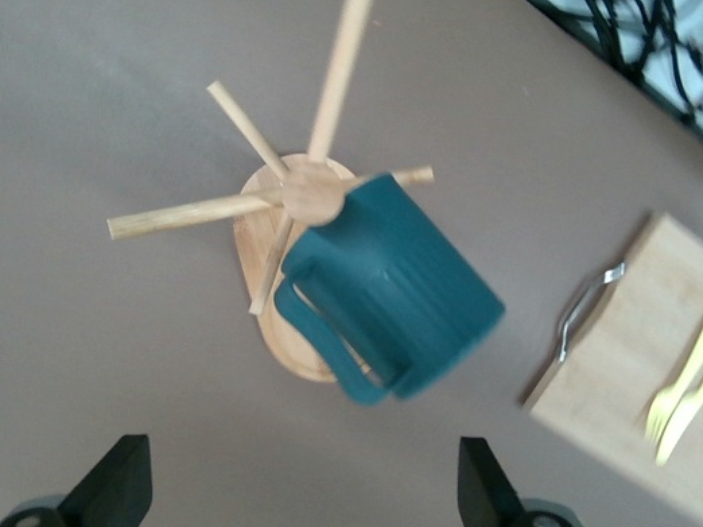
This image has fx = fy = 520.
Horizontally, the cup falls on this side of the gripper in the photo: right
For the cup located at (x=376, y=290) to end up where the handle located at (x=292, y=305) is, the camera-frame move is 4cm left, 1cm down and 1cm back.
